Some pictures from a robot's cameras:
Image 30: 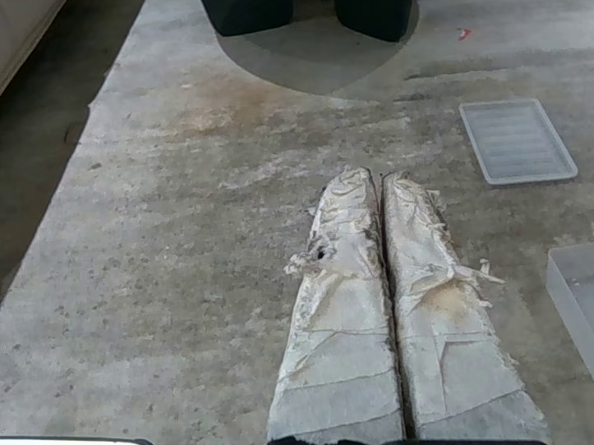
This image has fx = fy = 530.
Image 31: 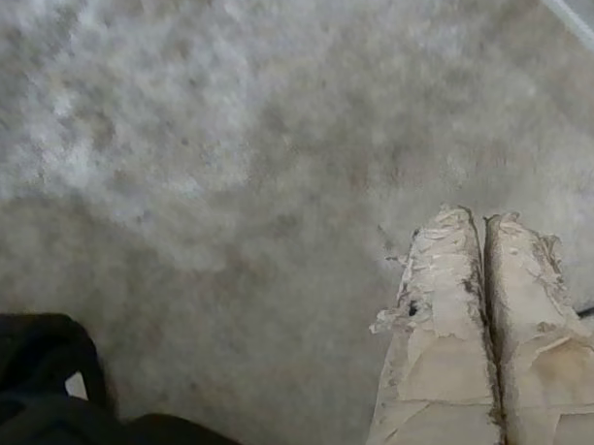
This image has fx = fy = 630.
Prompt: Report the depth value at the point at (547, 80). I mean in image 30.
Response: Somewhere near 49.4 in.

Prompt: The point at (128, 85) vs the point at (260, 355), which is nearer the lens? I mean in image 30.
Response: The closer one is the point at (260, 355).

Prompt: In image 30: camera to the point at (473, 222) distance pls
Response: 37.9 in or so.

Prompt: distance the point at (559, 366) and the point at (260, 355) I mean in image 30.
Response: approx 17.8 in

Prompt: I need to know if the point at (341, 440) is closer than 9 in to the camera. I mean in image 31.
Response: No

